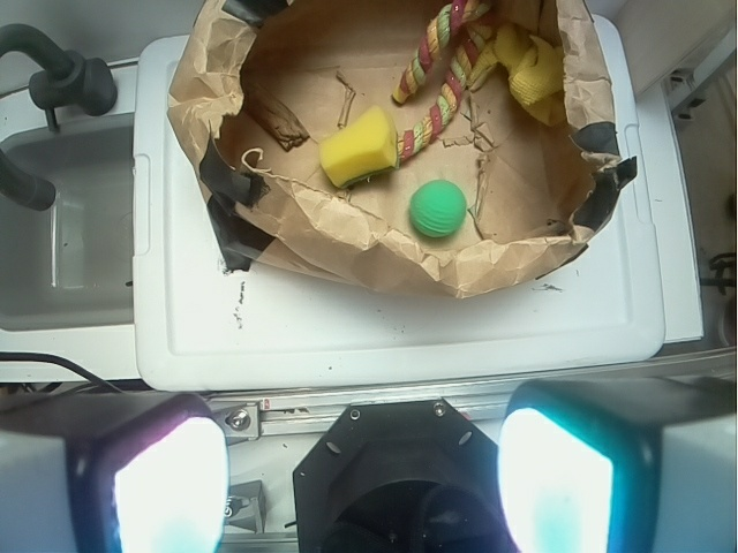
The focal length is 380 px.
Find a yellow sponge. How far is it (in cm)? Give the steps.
Position in the image: (362, 150)
Edges: (320, 161), (396, 132)
Size in pixels = √((396 - 320)² + (161 - 132)²) = 81 px
Actual size ≈ 5.6 cm
Depth = focal length · actual size / size in pixels = 380 · 5.6 / 81 = 26.3 cm
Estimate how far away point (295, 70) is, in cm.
30.6
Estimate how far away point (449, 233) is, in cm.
26.5
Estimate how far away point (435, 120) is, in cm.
29.3
